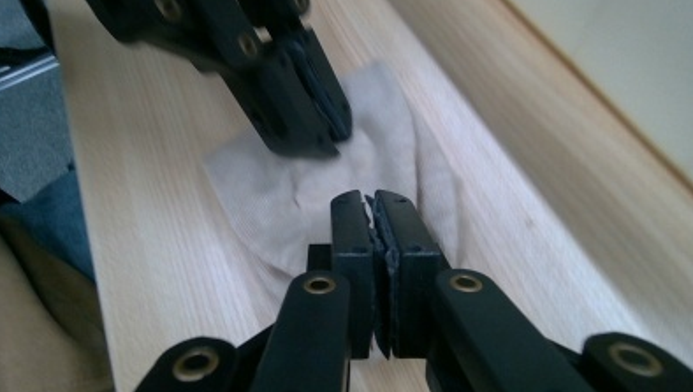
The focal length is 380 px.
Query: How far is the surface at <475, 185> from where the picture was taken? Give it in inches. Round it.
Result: about 6 inches
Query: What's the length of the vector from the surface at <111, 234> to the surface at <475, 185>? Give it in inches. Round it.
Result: about 6 inches
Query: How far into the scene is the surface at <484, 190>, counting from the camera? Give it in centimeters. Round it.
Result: about 15 centimeters
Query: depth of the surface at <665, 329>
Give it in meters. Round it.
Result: about 0.12 meters
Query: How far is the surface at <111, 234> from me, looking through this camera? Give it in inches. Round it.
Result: about 6 inches
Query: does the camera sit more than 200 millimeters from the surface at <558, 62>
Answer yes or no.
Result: no
